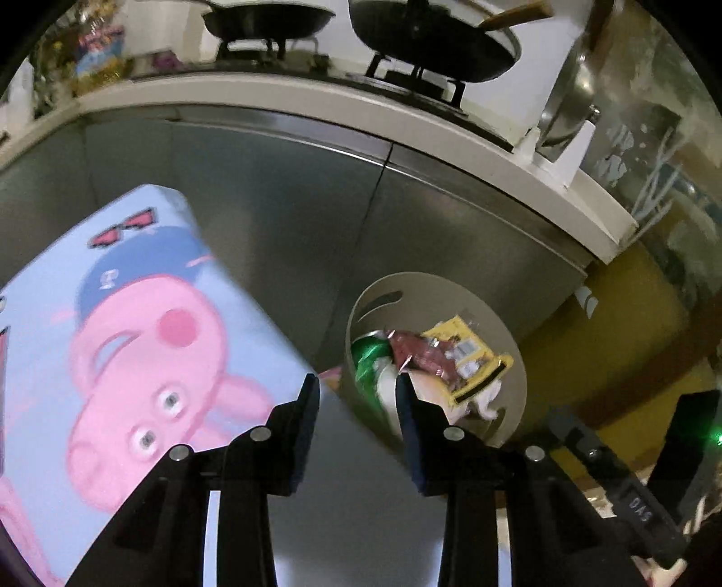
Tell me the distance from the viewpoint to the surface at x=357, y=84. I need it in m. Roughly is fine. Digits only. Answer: 0.29
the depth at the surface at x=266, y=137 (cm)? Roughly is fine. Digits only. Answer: 32
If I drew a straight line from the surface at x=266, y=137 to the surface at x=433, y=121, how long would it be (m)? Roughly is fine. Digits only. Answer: 0.23
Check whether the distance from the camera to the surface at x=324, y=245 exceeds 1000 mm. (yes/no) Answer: No.
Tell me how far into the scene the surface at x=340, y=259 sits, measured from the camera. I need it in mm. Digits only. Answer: 451
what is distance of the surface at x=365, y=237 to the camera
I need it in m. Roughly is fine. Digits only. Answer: 0.41
